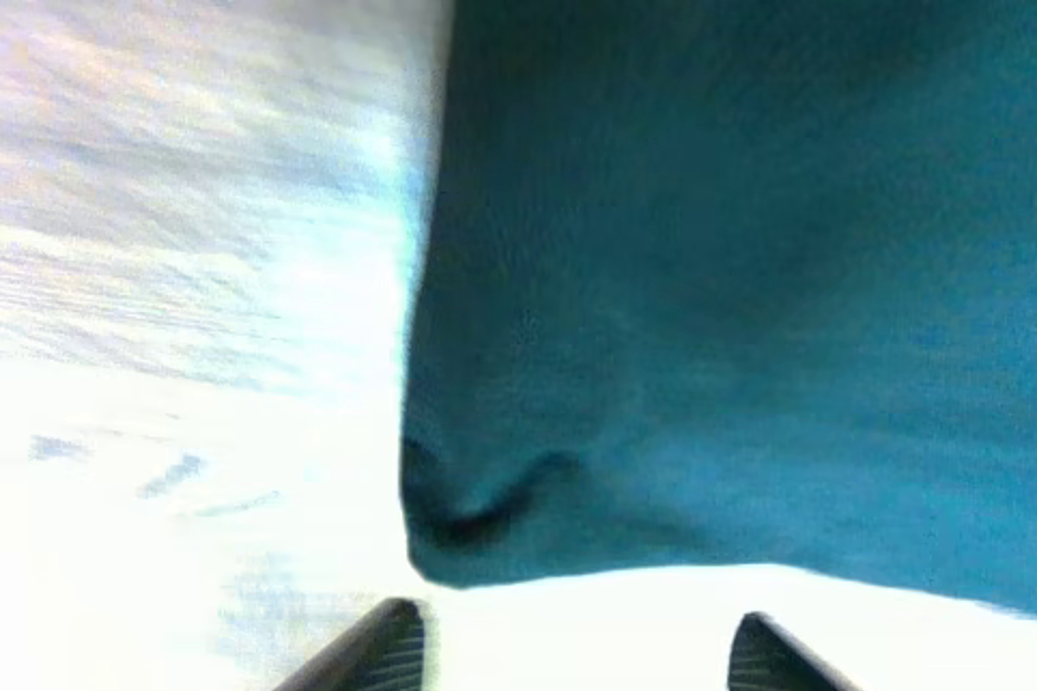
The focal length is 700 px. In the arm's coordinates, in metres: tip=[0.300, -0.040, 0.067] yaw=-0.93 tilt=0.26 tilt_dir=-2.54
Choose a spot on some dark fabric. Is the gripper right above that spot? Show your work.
Dark fabric: at (840, 326)
Where the gripper would land: (582, 306)
Gap right in the image ~ 0.058 m
Gap up in the image ~ -0.004 m
Image right, in the arm's axes = (cos(yaw), sin(yaw)) = (cos(-0.93), sin(-0.93)) = (0.598, -0.802)
Image up, in the arm's axes = (-sin(yaw), cos(yaw)) = (0.802, 0.598)
Move = gap right * image right + gap up * image up = 0.058 * (0.598, -0.802) + (-0.004) * (0.802, 0.598) = (0.031, -0.049) m
Target = tip + move = (0.300, -0.040) + (0.031, -0.049) = (0.331, -0.089) m
Distance to move = sqrt(0.031**2 + (-0.049)**2) = 0.058 m
Lined up (within 0.02 m)? 0.058 >= 0.02, so no
